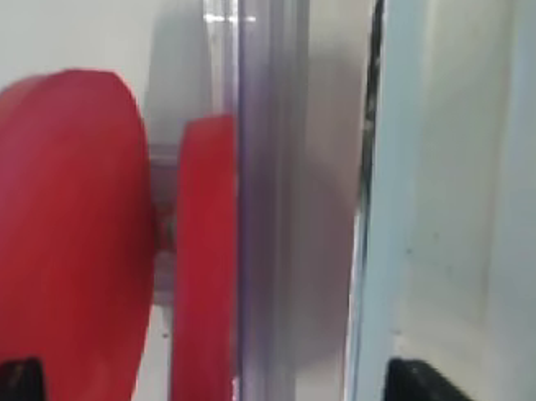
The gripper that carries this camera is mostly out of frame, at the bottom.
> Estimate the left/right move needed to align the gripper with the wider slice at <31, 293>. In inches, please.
Left 1.0 inches
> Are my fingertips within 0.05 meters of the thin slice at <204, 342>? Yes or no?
Yes
